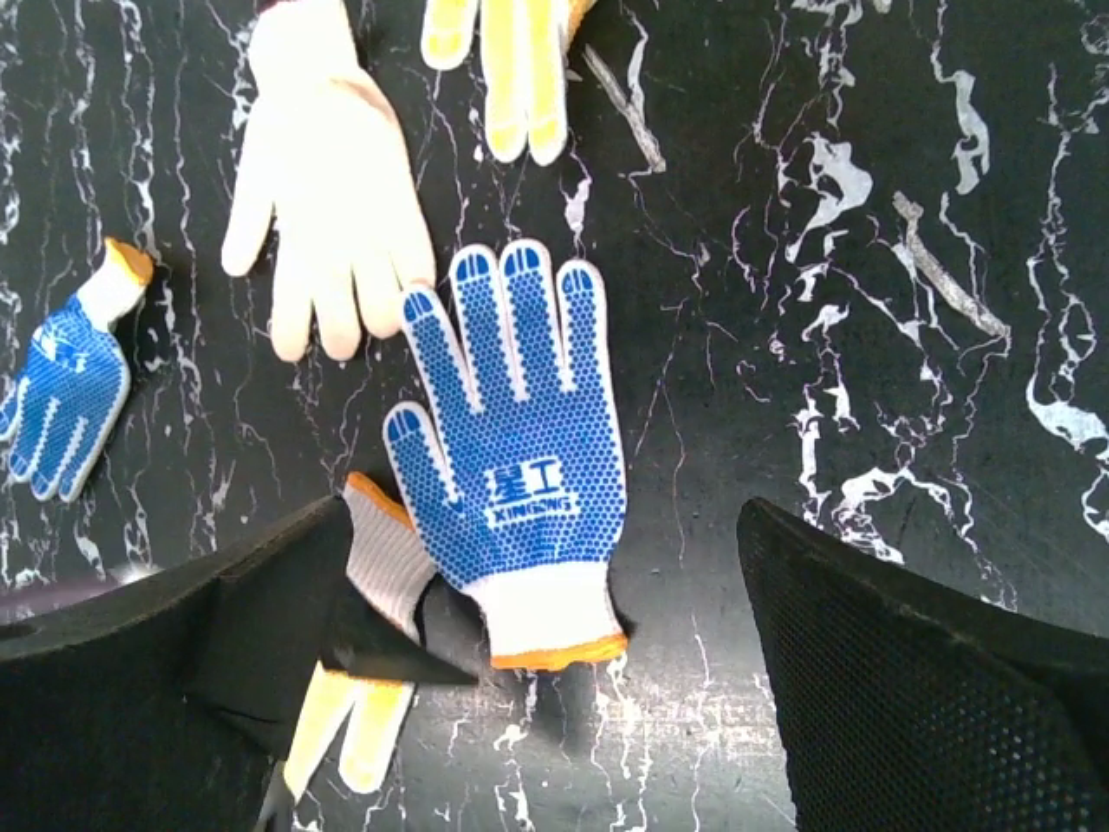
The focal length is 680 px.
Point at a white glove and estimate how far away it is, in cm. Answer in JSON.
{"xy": [324, 156], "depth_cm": 40.3}
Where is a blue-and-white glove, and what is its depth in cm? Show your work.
Location: (513, 489)
Endpoints: (480, 246), (528, 668)
Apparent span = √((528 − 480)² + (668 − 246)²) = 425 px
Real span ≈ 22.6 cm
Distance = focal length × real span ÷ apparent span = 680 × 22.6 ÷ 425 = 36.2 cm
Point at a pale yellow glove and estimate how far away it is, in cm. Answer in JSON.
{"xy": [390, 571], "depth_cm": 38.9}
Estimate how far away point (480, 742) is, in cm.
37.7
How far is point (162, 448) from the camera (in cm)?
46.9
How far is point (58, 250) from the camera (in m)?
0.510
